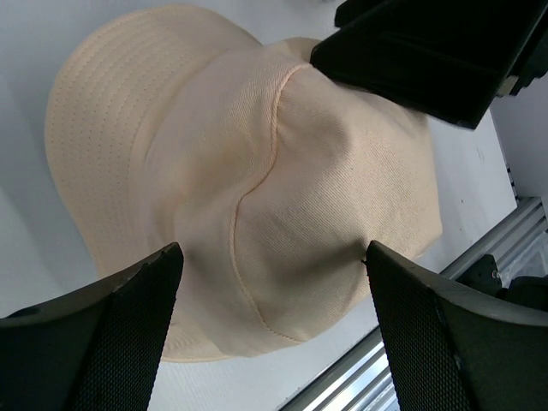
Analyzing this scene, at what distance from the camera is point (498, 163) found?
1.995 feet

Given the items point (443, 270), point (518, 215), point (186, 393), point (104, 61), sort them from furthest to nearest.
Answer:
point (518, 215) → point (443, 270) → point (186, 393) → point (104, 61)

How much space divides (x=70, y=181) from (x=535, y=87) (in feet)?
2.378

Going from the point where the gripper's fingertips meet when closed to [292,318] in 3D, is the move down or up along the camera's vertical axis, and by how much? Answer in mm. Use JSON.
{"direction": "down", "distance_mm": 32}

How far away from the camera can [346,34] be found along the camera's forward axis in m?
0.143

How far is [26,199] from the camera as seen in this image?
284 mm

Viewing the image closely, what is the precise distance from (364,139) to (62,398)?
0.120 meters

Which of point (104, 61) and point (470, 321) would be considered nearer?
point (470, 321)

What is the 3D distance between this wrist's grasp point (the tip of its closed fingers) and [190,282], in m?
0.044

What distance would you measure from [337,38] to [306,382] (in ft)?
1.267

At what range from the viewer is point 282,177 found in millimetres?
133

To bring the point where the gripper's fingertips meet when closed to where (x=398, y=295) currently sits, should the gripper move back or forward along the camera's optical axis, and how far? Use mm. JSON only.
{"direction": "back", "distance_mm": 39}

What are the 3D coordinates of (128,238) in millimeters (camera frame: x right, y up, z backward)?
(-87, -20, -201)

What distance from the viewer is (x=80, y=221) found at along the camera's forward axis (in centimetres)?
20.5

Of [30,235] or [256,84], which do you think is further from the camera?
[30,235]

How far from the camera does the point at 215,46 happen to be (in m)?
0.203

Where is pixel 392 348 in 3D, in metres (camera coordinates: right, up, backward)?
(0.042, -0.050, -0.117)

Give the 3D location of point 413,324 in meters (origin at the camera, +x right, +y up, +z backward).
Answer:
(0.042, -0.035, -0.099)

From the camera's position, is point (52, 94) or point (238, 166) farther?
point (52, 94)

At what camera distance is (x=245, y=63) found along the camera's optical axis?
0.151 meters

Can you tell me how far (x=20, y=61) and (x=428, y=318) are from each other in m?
0.360

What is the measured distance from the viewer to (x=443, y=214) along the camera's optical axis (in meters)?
0.530

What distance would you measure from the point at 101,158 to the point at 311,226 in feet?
0.438

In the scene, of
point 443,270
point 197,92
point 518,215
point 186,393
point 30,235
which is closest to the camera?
point 197,92

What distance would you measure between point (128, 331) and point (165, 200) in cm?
8.0

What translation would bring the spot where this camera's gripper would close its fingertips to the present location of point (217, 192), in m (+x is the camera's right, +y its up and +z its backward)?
(-0.023, 0.024, 0.000)

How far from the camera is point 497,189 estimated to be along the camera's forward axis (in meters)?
0.604
